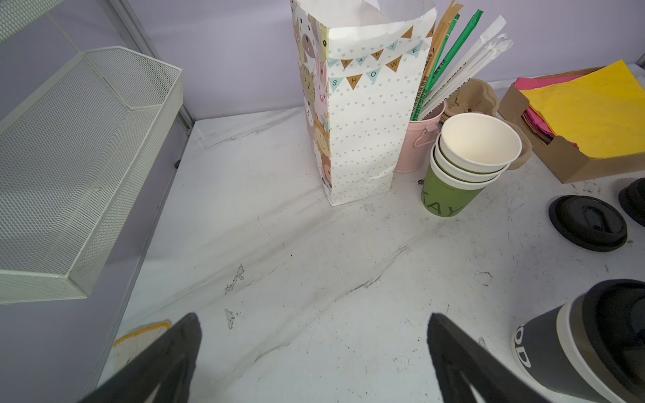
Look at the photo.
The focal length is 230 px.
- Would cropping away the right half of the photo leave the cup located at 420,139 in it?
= no
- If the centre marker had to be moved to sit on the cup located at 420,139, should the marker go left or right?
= right
